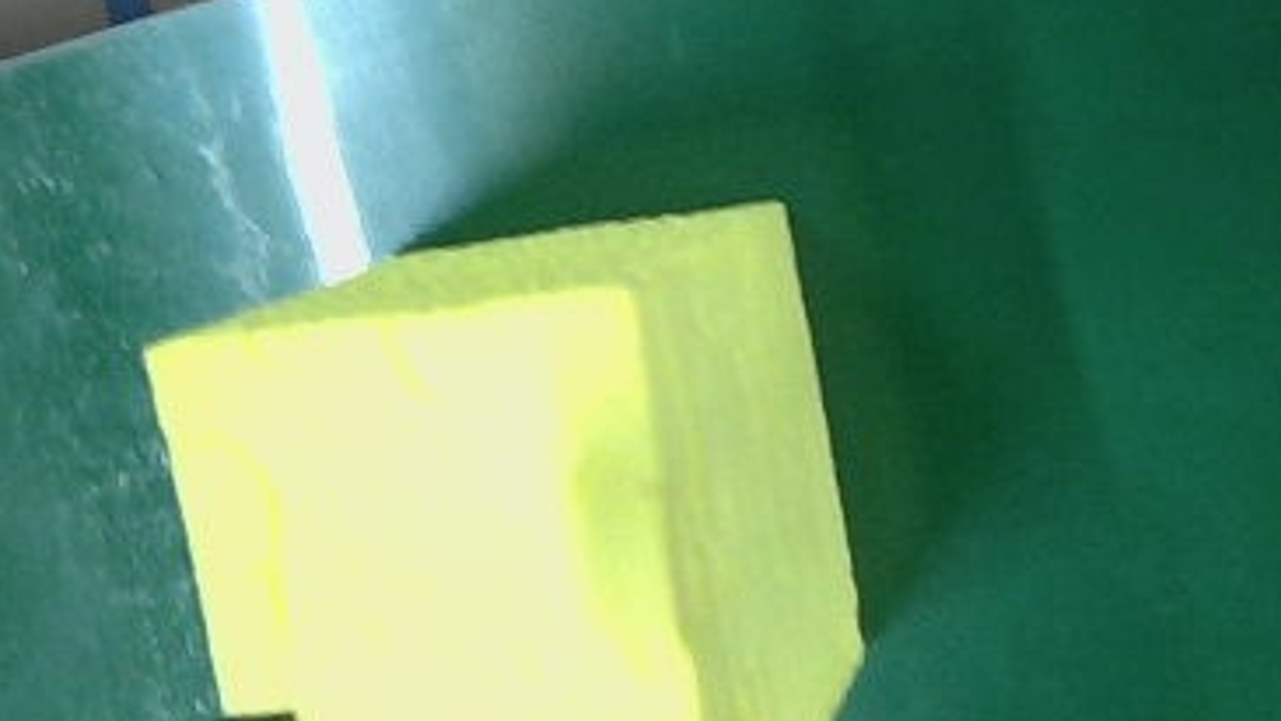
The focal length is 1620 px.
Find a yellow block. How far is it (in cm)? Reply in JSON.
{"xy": [509, 502], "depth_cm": 16.7}
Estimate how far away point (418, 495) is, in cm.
17.0
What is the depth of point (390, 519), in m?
0.171
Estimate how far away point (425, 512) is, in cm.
17.0
